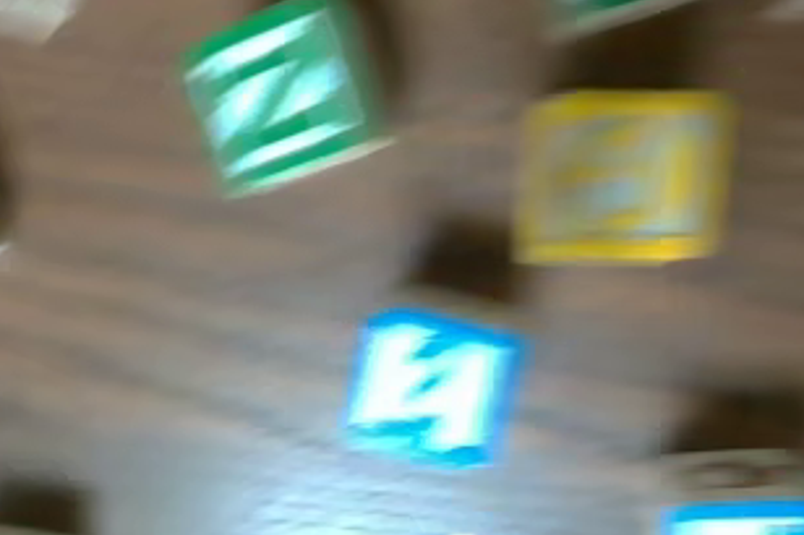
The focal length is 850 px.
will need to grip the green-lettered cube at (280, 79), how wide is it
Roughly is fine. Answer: 35 millimetres
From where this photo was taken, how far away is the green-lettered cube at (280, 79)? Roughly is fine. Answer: 162 millimetres
